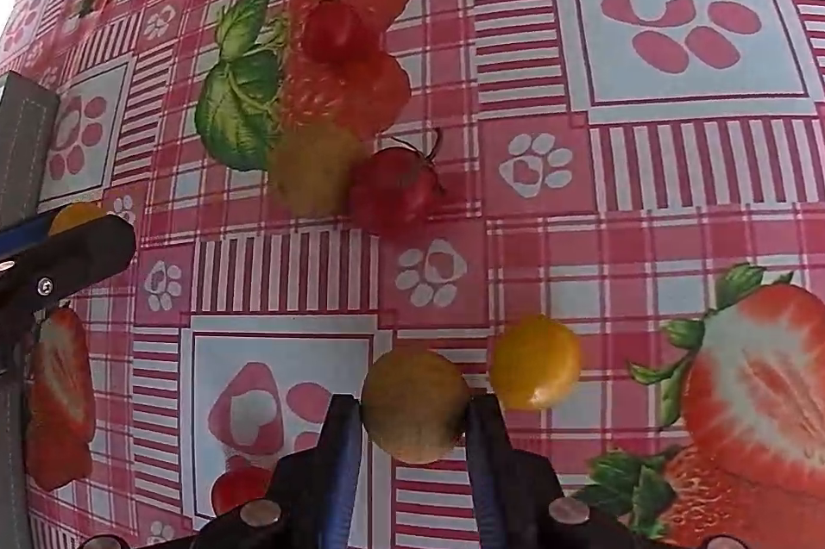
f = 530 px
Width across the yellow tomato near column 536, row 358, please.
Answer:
around 2.1 centimeters
